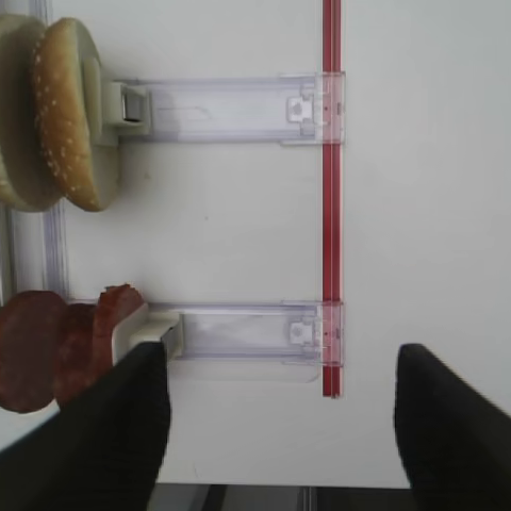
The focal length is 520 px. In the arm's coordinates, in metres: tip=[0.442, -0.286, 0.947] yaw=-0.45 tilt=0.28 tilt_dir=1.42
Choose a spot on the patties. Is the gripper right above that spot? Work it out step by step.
Patties: at (51, 345)
Spot straight below the gripper: (306, 260)
Gap right in the image ≈ -0.127 m
Gap up in the image ≈ -0.038 m
Image right, in the arm's axes = (cos(yaw), sin(yaw)) = (cos(-0.45), sin(-0.45)) = (0.900, -0.435)
Image up, in the arm's axes = (-sin(yaw), cos(yaw)) = (0.435, 0.900)
Move = gap right × image right + gap up × image up = -0.127 × (0.900, -0.435) + (-0.038) × (0.435, 0.900) = (-0.131, 0.021) m
Target = tip + move = (0.442, -0.286) + (-0.131, 0.021) = (0.311, -0.265) m
Length of the move = √((-0.131)² + 0.021²) = 0.133 m
Lined up (within 0.02 m)? 0.133 ≥ 0.02, so no
